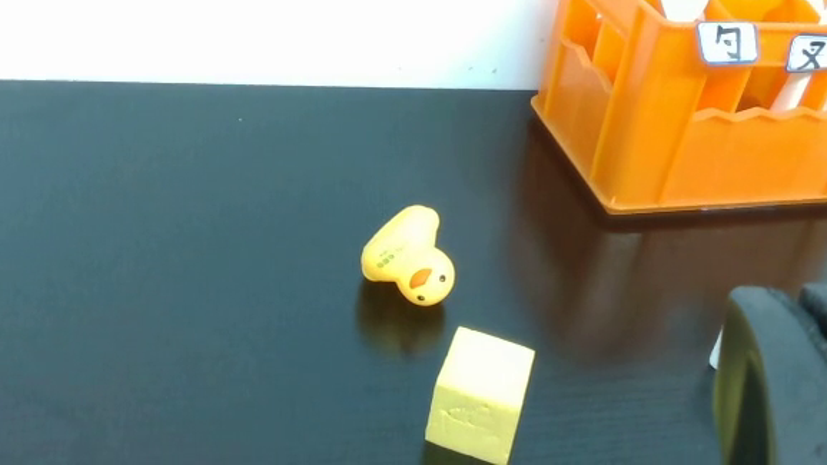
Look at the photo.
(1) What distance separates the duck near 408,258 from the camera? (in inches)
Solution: ~17.4 in
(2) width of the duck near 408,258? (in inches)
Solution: ~1.7 in
